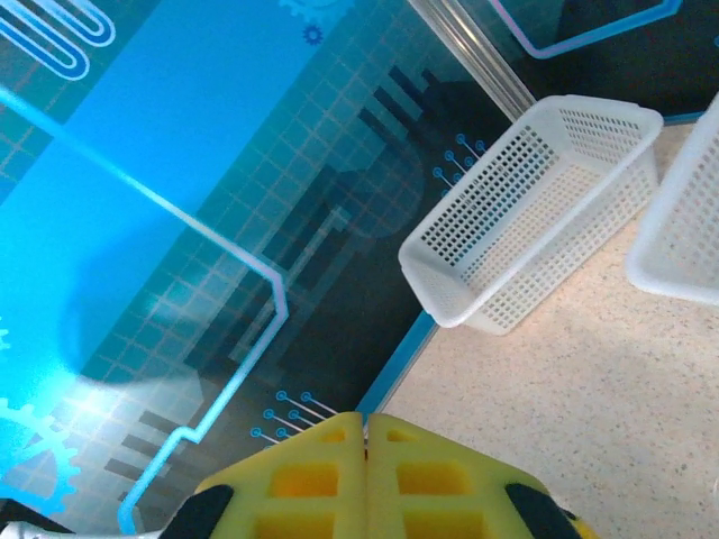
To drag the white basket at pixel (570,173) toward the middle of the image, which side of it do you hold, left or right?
left
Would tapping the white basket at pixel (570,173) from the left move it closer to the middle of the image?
no
